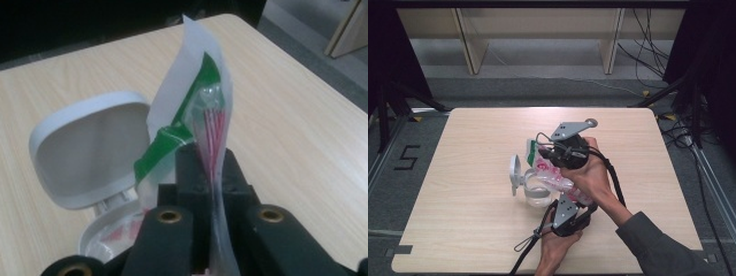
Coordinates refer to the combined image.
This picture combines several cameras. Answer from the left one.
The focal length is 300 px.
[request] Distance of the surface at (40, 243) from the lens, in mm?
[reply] Close to 276 millimetres.
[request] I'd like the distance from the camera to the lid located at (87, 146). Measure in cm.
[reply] Looks like 16.1 centimetres.
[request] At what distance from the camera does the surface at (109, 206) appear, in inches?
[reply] Somewhere near 7.7 inches.
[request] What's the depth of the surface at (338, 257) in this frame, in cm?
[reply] It's 30.0 centimetres away.
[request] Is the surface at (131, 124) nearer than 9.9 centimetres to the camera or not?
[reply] no
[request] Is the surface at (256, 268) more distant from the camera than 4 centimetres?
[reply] yes
